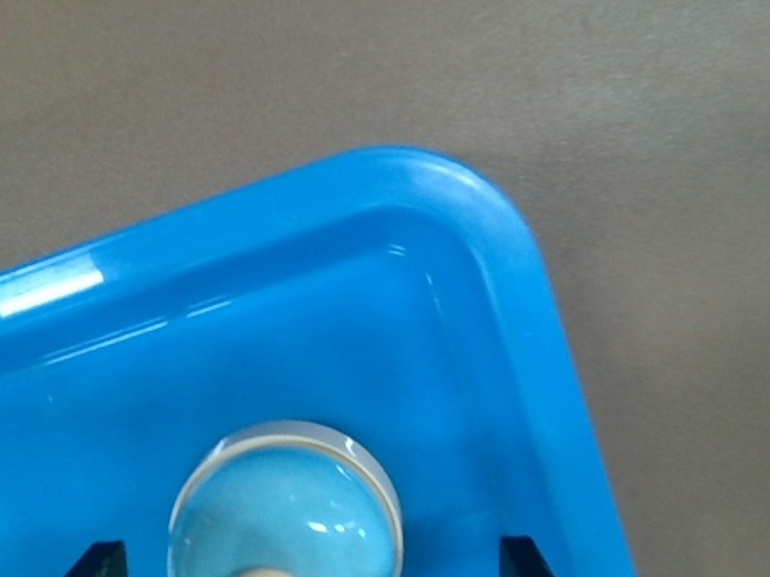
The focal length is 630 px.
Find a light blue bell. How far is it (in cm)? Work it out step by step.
Pixel: (284, 546)
Opposite edges: (168, 550), (403, 550)
Size in pixels = 403 - 168 = 235 px
Physical size ≈ 6.0 cm
Depth = focal length · physical size / size in pixels = 630 · 6.0 / 235 = 16.1 cm
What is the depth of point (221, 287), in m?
0.169
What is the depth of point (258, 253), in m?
0.150
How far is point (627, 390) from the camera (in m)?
0.179
